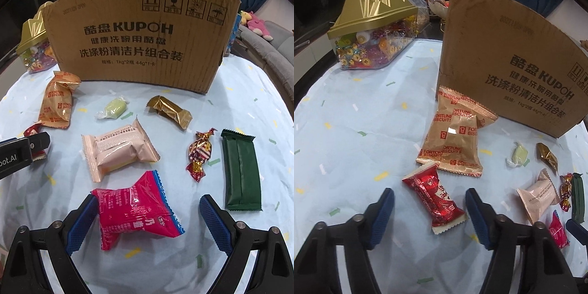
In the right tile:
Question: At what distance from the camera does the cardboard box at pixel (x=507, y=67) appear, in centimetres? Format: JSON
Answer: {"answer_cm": 11.7}

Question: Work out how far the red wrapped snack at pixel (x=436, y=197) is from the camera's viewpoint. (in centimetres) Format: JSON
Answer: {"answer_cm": 11.0}

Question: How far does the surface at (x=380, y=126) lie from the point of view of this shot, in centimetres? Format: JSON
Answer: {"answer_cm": 15.3}

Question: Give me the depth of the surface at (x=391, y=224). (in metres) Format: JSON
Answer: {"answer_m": 0.108}

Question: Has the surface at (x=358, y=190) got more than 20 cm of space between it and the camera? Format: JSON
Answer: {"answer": false}

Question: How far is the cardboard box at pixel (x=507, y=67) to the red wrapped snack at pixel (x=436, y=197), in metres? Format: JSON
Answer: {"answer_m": 0.144}

